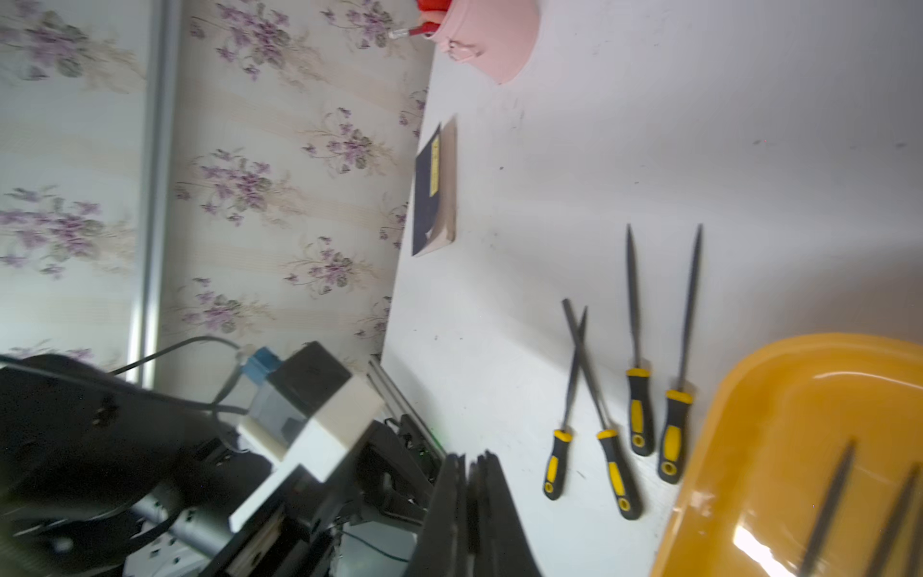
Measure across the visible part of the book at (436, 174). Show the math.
Real span ≈ 19.2 cm
Edge pixels: (433, 250), (438, 126)
Apparent span = √((438 − 433)² + (250 − 126)²) = 124 px
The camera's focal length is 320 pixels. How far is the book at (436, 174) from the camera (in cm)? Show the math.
Depth = focal length × real span ÷ apparent span = 320 × 19.2 ÷ 124 = 49.5 cm
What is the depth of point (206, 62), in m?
0.504
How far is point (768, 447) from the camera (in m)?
0.195
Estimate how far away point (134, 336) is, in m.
0.510
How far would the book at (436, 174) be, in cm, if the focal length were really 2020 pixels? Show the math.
Depth = focal length × real span ÷ apparent span = 2020 × 19.2 ÷ 124 = 312.8 cm
